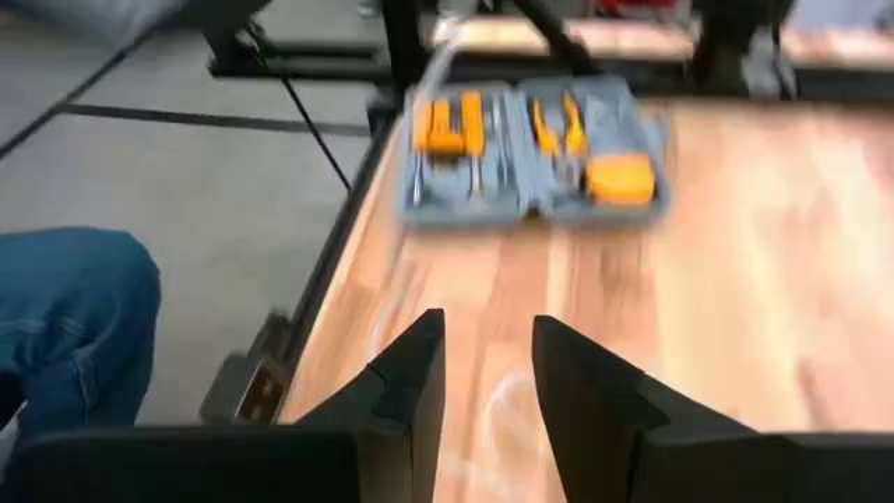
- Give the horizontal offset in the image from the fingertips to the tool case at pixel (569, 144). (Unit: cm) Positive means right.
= 10.9
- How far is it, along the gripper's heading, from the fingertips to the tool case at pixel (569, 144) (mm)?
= 365
